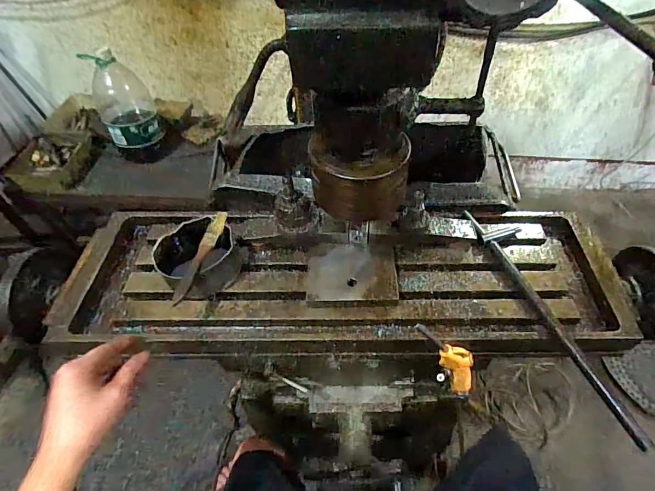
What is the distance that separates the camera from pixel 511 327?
524 mm

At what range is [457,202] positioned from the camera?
65.3cm

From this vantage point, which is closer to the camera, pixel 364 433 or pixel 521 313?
pixel 521 313

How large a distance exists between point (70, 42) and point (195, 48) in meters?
0.499

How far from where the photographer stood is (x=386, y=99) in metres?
0.378

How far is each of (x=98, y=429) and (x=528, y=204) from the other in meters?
2.075

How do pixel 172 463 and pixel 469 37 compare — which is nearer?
pixel 172 463

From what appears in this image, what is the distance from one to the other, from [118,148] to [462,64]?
1327 mm

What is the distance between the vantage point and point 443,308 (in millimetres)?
529

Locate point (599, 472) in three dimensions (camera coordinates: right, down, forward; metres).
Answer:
(0.853, 0.711, 1.132)

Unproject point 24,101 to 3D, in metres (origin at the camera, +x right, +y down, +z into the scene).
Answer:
(-1.256, -0.604, 1.723)

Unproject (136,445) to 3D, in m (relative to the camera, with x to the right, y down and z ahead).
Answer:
(-0.584, 0.622, 1.245)

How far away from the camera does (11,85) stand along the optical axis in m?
1.721

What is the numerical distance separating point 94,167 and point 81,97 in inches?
19.08

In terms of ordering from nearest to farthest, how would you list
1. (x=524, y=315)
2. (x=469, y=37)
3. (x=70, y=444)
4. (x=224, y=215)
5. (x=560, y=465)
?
(x=70, y=444)
(x=524, y=315)
(x=224, y=215)
(x=560, y=465)
(x=469, y=37)

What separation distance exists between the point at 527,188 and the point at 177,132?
5.399 ft

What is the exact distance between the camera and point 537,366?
128.3cm

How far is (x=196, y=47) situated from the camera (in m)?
1.563

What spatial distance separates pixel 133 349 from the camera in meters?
0.429

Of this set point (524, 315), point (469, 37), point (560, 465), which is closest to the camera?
point (524, 315)

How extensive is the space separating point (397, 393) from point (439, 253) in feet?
0.791

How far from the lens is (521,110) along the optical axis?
161.3cm

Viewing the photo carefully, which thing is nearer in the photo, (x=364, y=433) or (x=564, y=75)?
(x=364, y=433)
